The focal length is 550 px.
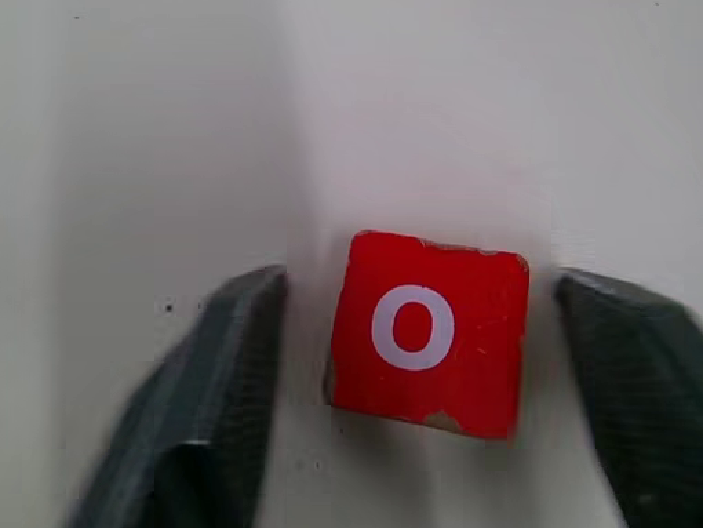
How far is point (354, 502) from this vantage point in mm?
95

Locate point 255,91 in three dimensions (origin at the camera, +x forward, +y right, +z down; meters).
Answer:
(0.112, -0.020, -0.036)

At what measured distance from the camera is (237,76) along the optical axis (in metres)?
0.11

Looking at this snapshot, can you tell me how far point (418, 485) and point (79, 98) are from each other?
10.3cm

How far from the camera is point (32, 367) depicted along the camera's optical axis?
0.337 ft

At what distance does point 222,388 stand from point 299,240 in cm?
4.4

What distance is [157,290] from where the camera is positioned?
10.5 cm

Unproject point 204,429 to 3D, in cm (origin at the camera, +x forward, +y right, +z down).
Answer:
(6.1, -1.7, 1.9)

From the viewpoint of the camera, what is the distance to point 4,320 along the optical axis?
0.10 m

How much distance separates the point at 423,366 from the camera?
0.09m

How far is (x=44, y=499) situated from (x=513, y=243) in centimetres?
9.9

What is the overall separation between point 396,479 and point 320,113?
0.07 metres

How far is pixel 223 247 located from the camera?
0.348 ft

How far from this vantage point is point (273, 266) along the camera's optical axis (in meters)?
0.10

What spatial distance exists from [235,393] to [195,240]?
0.150 ft

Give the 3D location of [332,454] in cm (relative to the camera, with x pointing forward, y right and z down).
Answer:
(9.7, -0.3, 3.4)

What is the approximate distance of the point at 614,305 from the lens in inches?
3.14

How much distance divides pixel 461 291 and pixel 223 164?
54 mm
